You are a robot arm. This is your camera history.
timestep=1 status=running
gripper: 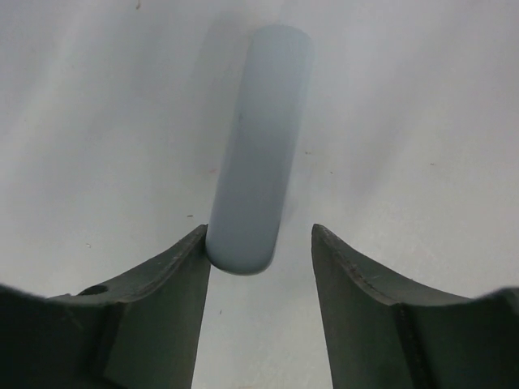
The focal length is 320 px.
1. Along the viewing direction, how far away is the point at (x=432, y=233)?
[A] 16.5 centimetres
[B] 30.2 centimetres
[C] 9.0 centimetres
[A]
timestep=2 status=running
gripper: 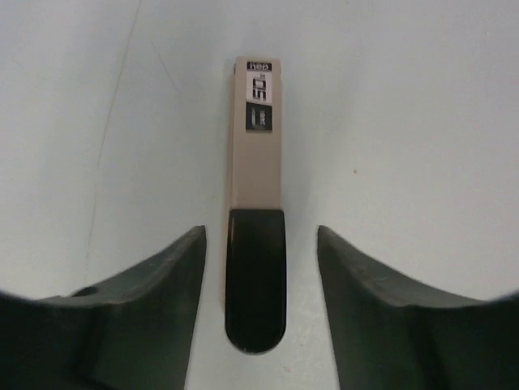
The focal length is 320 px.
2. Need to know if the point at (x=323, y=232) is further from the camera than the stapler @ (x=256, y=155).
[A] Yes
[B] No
[B]
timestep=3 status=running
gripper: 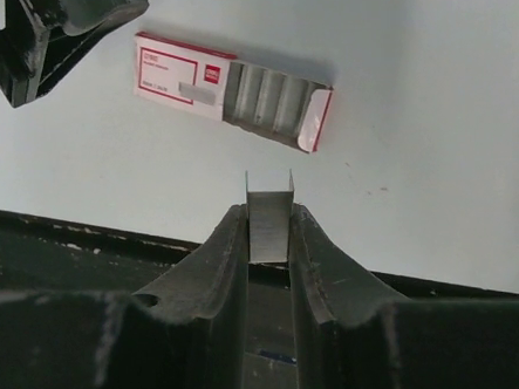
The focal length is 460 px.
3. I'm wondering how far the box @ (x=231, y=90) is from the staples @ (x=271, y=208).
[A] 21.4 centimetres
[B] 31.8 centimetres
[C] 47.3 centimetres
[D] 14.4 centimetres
[D]
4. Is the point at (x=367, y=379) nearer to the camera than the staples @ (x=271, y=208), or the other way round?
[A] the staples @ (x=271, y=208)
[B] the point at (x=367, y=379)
[B]
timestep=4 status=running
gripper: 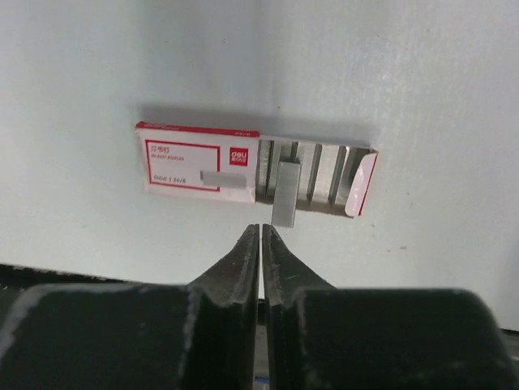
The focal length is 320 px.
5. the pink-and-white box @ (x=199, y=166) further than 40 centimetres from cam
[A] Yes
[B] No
[B]
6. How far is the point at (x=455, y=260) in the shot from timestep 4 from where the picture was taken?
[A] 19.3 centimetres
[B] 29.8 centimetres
[A]
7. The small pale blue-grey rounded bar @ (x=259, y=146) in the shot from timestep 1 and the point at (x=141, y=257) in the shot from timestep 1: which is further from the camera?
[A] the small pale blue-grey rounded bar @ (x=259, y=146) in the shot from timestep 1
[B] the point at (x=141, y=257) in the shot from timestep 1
[B]
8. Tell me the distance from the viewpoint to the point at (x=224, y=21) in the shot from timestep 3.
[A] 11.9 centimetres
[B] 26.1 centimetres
[B]
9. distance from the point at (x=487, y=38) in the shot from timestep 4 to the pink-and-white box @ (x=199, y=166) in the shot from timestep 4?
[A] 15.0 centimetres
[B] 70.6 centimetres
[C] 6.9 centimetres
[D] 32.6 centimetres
[A]
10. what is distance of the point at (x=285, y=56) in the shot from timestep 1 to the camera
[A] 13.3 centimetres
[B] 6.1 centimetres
[A]
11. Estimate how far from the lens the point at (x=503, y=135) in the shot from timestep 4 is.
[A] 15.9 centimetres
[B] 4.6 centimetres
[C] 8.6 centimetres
[A]
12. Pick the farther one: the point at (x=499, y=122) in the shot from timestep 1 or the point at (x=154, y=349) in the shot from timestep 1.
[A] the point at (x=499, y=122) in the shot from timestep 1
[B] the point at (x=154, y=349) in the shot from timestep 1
[A]
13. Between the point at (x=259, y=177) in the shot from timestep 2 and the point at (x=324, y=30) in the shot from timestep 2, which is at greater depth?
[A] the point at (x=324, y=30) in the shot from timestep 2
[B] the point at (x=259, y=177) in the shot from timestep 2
[A]
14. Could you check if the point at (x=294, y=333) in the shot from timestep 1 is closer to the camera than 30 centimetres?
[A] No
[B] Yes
[B]
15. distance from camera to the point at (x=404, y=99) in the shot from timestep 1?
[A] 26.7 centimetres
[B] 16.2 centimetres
[B]
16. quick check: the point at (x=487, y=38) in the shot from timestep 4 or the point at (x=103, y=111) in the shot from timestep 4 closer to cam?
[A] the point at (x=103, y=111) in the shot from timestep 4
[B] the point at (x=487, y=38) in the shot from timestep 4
[B]
